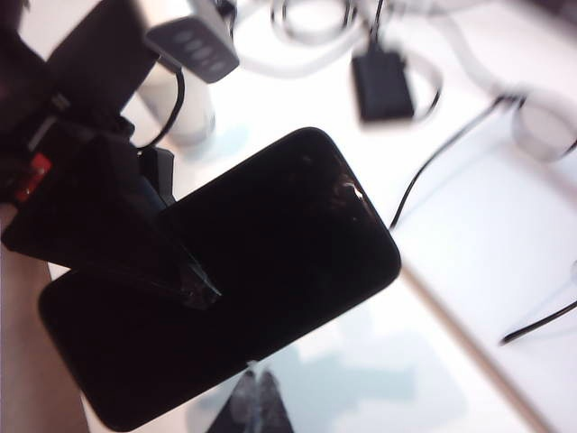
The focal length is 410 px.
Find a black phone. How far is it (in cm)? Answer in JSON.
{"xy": [285, 232], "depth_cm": 16.1}
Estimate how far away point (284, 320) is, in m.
0.161
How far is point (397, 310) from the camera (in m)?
0.314
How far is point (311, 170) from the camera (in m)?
0.159
